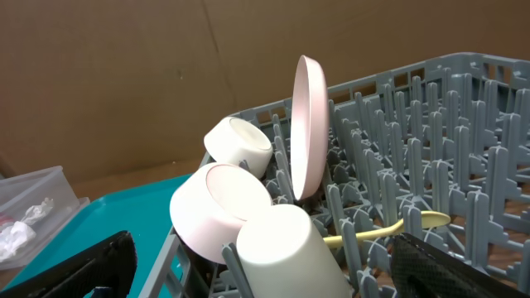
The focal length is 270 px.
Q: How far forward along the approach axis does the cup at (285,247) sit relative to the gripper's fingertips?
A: Around 0.059 m to go.
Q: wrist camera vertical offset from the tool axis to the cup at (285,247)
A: Move 0.060 m down.
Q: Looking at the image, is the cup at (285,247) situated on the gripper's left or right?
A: Pretty sure it's right.
